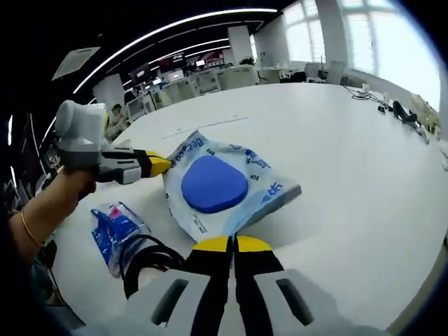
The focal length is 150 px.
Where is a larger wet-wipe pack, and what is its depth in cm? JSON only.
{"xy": [221, 188], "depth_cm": 17.0}
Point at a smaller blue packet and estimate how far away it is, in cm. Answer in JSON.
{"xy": [119, 223], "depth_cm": 19.4}
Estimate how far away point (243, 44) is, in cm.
390.2
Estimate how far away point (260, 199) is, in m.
0.136
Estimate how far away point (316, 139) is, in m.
0.288
